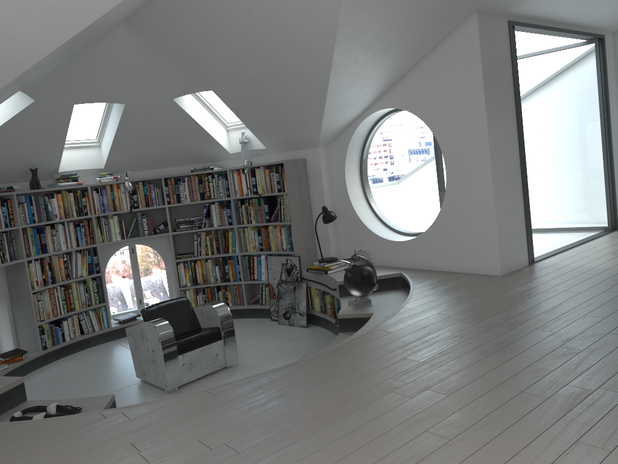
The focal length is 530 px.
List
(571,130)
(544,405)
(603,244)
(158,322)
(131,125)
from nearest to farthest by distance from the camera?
(544,405) → (158,322) → (603,244) → (131,125) → (571,130)

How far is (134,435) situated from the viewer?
2.67 meters

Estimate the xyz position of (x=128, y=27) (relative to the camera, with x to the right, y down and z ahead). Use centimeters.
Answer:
(-180, -188, 533)

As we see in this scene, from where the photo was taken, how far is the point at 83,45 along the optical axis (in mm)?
4703

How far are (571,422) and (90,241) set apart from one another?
609 centimetres

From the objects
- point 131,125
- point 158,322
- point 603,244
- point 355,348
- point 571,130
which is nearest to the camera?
point 355,348

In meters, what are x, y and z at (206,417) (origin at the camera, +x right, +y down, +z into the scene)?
(-0.53, 1.04, 2.78)

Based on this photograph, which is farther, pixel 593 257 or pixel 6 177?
pixel 6 177

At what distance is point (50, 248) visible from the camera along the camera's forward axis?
257 inches

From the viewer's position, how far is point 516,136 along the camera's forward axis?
5.25 m

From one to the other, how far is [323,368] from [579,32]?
16.8ft

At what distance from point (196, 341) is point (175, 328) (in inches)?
16.6

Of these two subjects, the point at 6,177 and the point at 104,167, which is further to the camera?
the point at 104,167

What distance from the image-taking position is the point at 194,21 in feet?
15.9

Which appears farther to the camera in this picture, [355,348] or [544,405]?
[355,348]

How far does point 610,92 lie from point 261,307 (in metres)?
5.21

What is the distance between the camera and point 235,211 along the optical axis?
7.19 m

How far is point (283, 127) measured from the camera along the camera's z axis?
6399mm

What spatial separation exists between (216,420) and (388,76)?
3888mm

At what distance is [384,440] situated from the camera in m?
2.34

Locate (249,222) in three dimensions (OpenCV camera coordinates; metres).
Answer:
(-0.80, 0.09, 7.16)

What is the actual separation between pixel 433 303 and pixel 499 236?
114 cm

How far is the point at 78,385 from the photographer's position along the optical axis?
18.0 feet
